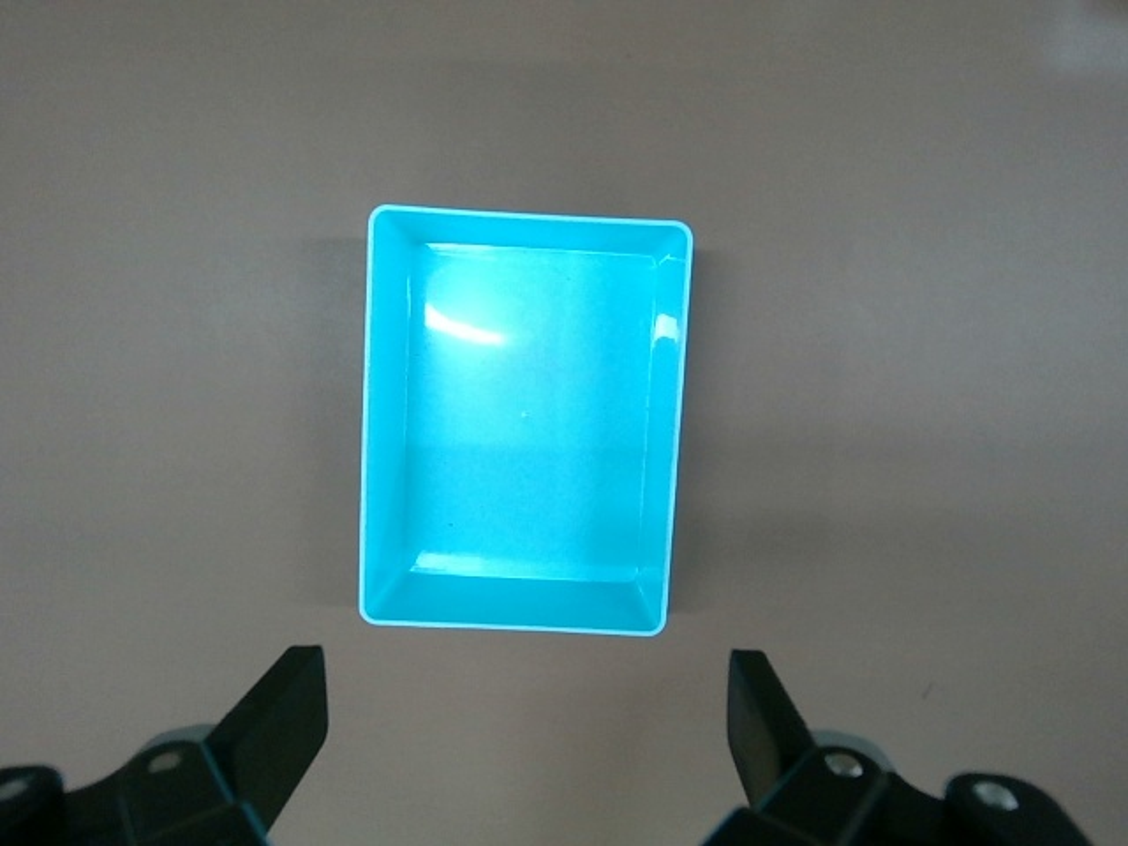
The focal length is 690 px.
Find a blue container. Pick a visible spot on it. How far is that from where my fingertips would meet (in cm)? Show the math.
Where the fingertips would meet: at (526, 688), depth: about 16.4 cm
Blue container: at (526, 333), depth: about 61.5 cm
Forward = object depth - fingertip depth = 61.5 - 16.4 = 45.1 cm
Right of the fingertips: about -2.9 cm
Down from the fingertips: about -14.9 cm
Distance = sqrt(forward^2 + right^2 + down^2) = sqrt(45.1^2 + (-2.9)^2 + (-14.9)^2) = 47.6 cm
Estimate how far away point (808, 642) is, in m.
0.651
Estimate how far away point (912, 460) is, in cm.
63.6
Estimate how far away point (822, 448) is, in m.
0.632
